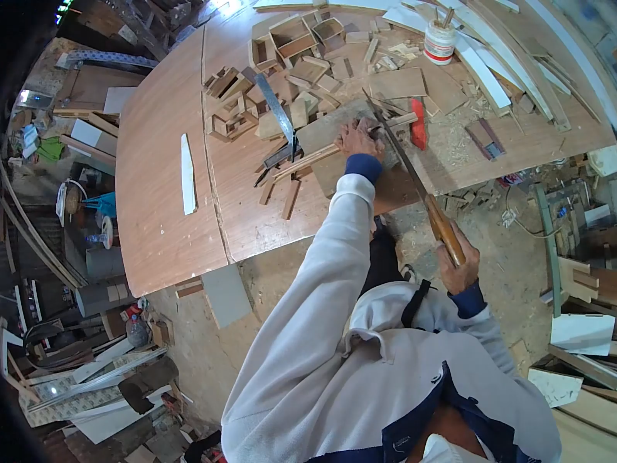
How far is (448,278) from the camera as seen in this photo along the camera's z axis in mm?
329

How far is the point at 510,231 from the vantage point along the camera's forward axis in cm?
99.4

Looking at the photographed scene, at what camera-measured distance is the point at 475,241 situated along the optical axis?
1072 mm

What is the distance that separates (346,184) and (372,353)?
0.277 m

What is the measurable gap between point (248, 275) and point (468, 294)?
4.719ft

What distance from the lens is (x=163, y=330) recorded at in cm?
197.9

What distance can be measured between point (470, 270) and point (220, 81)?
2.661 ft

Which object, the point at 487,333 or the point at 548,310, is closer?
the point at 487,333

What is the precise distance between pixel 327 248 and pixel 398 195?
0.902ft

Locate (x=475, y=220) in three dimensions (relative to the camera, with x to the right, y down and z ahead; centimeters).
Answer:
(90.9, -6.7, 106.5)

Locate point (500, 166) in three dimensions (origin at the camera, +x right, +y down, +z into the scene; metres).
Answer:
(0.443, -0.161, 0.408)

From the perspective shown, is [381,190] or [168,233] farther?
[168,233]

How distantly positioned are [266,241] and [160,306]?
2.215 m

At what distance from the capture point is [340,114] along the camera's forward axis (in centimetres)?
51.1

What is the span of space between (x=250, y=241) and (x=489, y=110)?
0.727 m

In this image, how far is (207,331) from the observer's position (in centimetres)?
179.4

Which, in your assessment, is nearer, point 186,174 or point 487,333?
point 487,333

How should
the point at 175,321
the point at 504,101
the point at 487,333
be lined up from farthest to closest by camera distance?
1. the point at 175,321
2. the point at 504,101
3. the point at 487,333

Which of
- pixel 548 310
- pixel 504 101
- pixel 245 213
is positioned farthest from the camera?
pixel 548 310

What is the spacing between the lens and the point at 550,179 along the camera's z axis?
839 millimetres

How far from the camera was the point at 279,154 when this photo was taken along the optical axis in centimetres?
58.7

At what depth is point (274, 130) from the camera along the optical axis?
1.893 ft

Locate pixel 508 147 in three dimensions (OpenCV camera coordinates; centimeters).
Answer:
(47.3, -21.3, 39.5)
